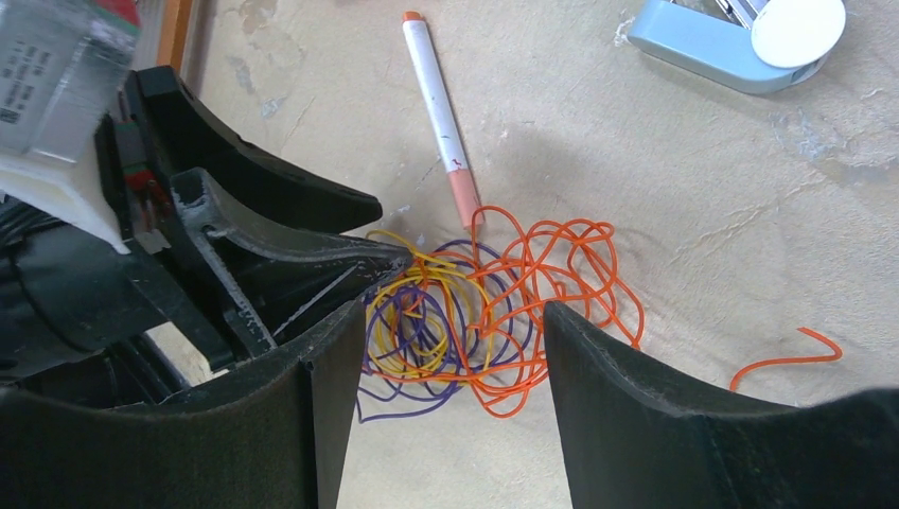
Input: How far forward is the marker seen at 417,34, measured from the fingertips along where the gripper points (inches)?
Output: Approximately 6.7 in
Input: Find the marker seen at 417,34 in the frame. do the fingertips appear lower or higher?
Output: Lower
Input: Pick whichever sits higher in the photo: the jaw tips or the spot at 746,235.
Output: The spot at 746,235
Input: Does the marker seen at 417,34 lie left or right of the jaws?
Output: Left
